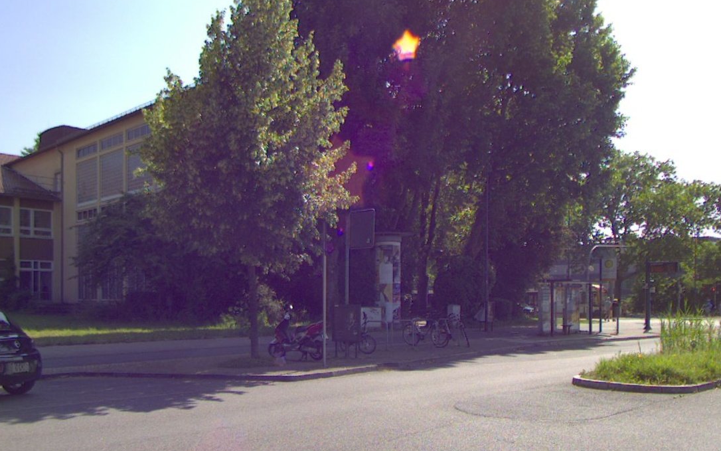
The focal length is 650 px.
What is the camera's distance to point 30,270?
147 ft

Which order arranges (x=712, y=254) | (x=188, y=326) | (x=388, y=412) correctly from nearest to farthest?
(x=388, y=412), (x=188, y=326), (x=712, y=254)

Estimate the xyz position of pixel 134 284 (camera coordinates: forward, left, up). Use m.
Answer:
(39.08, 13.94, -3.44)

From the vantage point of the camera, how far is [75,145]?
45.3m

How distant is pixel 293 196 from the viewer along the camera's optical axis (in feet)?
45.5

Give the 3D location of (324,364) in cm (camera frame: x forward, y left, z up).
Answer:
(1342, 77, -279)

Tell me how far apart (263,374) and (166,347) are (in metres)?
6.22

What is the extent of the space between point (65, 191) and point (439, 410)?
43.9m

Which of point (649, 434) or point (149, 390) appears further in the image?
point (149, 390)

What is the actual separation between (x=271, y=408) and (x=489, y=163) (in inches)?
1247

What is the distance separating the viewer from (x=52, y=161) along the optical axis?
47.4 m

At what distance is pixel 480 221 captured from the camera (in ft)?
124

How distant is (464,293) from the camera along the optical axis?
3435 cm

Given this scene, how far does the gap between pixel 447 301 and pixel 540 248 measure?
1254 centimetres

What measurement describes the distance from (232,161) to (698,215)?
75.5 metres

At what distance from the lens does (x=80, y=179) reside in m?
44.6

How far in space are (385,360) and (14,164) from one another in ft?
155

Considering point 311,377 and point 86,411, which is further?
point 311,377

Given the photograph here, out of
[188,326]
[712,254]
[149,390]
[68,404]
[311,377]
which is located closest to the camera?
[68,404]

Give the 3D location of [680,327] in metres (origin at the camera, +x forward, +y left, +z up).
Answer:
(14.47, -6.82, -2.14)

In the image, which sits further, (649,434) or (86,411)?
(86,411)

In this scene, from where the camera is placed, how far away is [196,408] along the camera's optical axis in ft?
27.3

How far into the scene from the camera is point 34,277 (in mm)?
48732
